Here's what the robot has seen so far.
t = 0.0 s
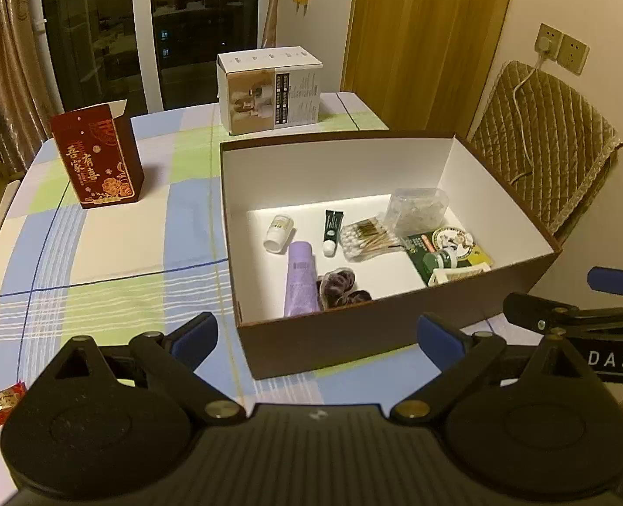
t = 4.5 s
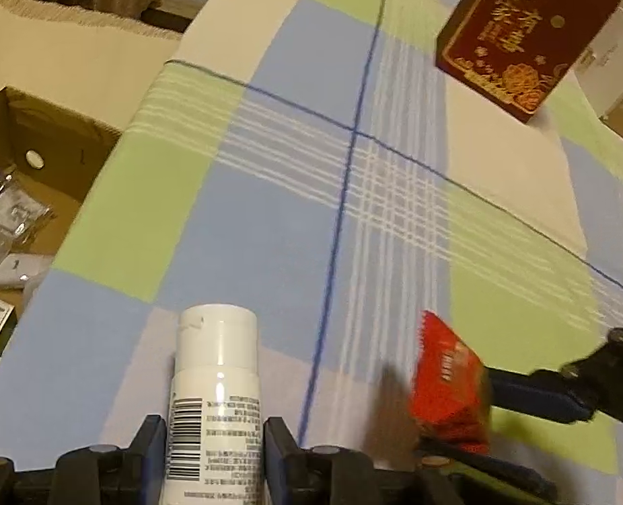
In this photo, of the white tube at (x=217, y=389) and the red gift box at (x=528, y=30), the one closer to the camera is the white tube.
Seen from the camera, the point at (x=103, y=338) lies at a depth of 183 mm.
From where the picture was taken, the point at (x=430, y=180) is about 329 mm away.
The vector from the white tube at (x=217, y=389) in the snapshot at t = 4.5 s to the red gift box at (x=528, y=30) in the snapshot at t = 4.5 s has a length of 401 mm.
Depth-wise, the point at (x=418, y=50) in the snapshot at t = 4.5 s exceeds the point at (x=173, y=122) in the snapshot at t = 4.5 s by 174 mm.
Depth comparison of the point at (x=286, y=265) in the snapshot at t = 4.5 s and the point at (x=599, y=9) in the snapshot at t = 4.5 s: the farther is the point at (x=599, y=9) in the snapshot at t = 4.5 s.
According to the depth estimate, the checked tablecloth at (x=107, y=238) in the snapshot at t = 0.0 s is 406 mm from the camera.
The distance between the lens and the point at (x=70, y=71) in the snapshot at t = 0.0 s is 1252 mm.
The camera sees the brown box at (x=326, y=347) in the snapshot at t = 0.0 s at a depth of 273 mm.
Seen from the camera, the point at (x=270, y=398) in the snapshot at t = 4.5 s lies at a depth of 199 mm.
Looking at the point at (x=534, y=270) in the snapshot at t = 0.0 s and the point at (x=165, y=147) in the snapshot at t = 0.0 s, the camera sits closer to the point at (x=534, y=270) in the snapshot at t = 0.0 s.
